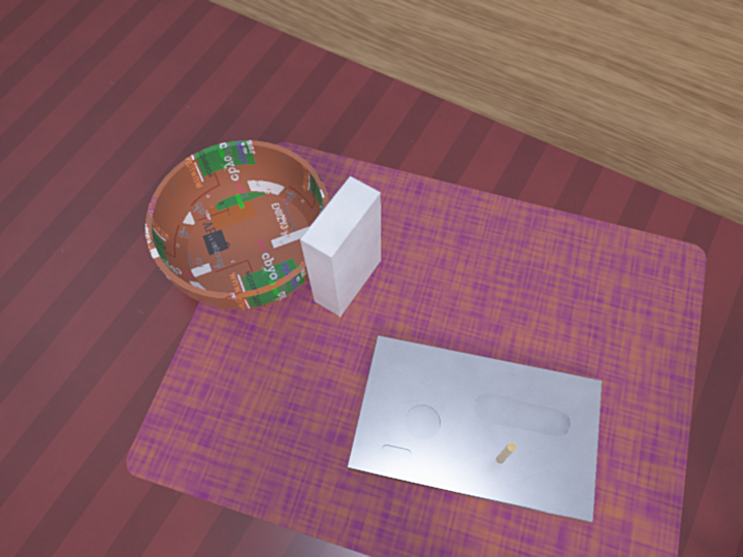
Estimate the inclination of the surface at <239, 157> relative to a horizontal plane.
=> about 84°
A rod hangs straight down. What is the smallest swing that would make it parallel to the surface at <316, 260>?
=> about 0°
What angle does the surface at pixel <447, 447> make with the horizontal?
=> about 0°
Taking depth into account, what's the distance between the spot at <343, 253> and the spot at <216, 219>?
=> about 6 inches
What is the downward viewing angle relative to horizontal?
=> about 64°
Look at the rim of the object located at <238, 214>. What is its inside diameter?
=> about 5 inches
